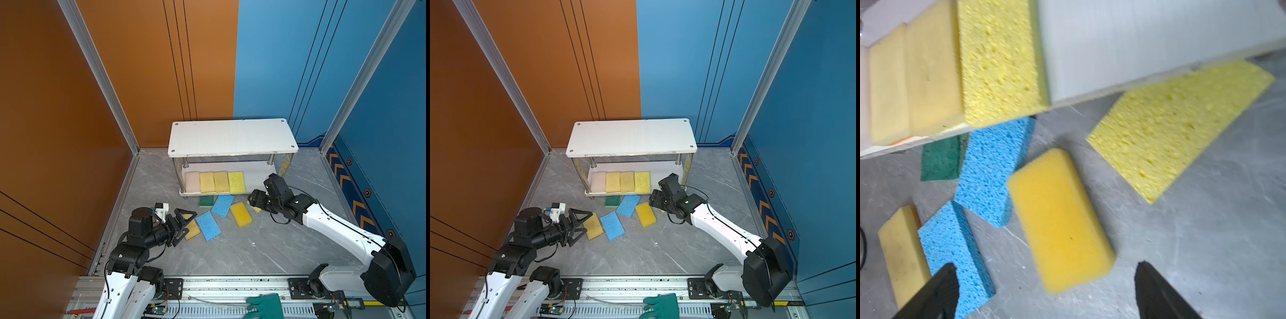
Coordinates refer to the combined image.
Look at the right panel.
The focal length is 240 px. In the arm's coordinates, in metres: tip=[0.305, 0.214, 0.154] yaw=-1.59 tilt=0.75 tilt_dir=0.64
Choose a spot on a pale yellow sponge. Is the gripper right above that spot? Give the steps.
Pale yellow sponge: at (1180, 129)
Where the gripper would land: (1118, 212)
Error right in the image ≈ 0.053 m
Error up in the image ≈ 0.067 m
Image right, in the arm's axes = (cos(yaw), sin(yaw)) = (cos(-1.59), sin(-1.59)) = (-0.019, -1.000)
Image up, in the arm's axes = (-sin(yaw), cos(yaw)) = (1.000, -0.019)
Move = error right × image right + error up × image up = 0.053 × (-0.019, -1.000) + 0.067 × (1.000, -0.019) = (0.066, -0.054) m
Goal = tip + move = (0.305, 0.214) + (0.066, -0.054) = (0.371, 0.160) m
Distance to move = √(0.066² + (-0.054)²) = 0.085 m
Lined up (within 0.02 m)? 0.085 ≥ 0.02, so no
